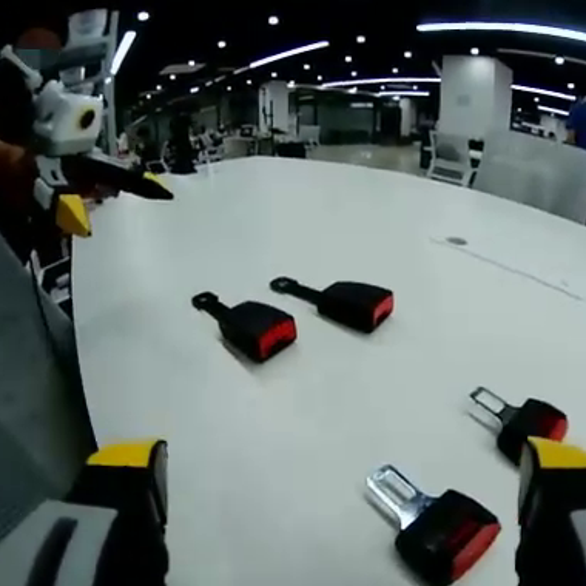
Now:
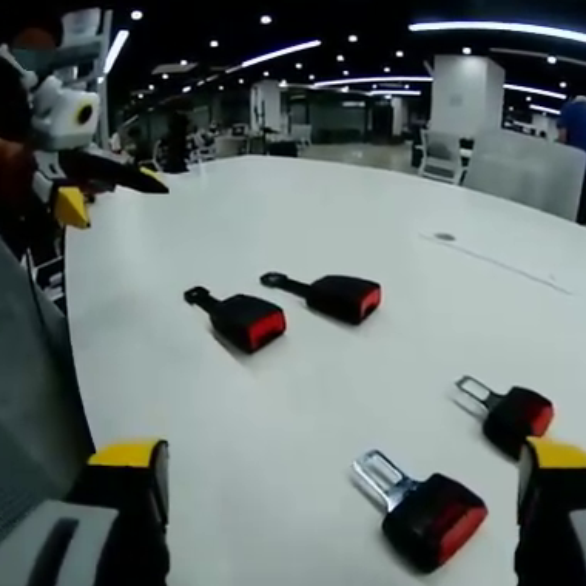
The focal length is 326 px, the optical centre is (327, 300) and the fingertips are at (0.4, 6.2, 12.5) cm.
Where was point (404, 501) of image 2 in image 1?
[418, 518]
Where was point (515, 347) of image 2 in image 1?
[528, 353]
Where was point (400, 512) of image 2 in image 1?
[413, 529]
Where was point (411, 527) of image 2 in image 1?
[424, 544]
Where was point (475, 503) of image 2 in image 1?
[489, 520]
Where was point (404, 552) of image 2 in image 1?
[416, 569]
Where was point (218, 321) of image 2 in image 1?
[227, 329]
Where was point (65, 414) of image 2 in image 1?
[70, 418]
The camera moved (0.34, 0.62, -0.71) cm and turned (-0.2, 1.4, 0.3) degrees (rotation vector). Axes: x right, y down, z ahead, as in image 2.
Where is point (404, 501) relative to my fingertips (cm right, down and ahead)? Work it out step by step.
Match in image 1: (418, 518)
Lens distortion: too large to triangulate
Estimated depth ≈ 15.3 cm
Right of the camera ≈ 4.3 cm
Down from the camera ≈ 11.2 cm
From the fingertips = (right, down, depth) − fingertips = (4.3, 11.2, 15.3) − (0.4, 6.2, 12.5) = (3.9, 5.0, 2.8) cm
Is that point where the fingertips would close? no
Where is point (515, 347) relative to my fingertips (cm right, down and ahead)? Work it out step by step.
Match in image 1: (528, 353)
Lens distortion: too large to triangulate
Estimated depth ≈ 30.4 cm
Right of the camera ≈ 20.1 cm
Down from the camera ≈ 5.0 cm
From the fingertips = (right, down, depth) − fingertips = (20.1, 5.0, 30.4) − (0.4, 6.2, 12.5) = (19.7, -1.2, 17.9) cm
Is that point where the fingertips would close? no
